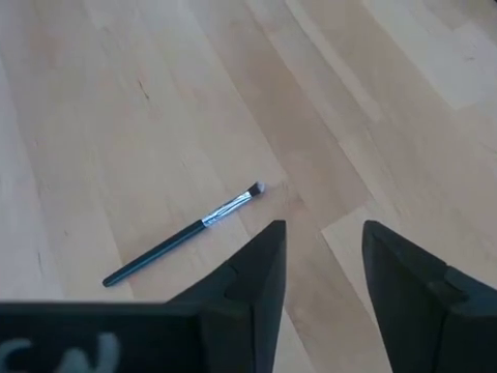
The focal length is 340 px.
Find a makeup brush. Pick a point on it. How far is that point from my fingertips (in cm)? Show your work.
Where the fingertips would meet: at (328, 245), depth ≈ 10.9 cm
Makeup brush: at (197, 227), depth ≈ 25.3 cm
Forward = object depth - fingertip depth = 25.3 - 10.9 = 14.4 cm
Right of the fingertips ≈ -8.4 cm
Down from the fingertips ≈ 1.1 cm
Total distance = sqrt(forward^2 + right^2 + down^2) = sqrt(14.4^2 + (-8.4)^2 + 1.1^2) = 16.7 cm
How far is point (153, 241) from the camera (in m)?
0.256
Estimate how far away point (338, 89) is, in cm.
28.5
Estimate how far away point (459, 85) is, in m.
0.276
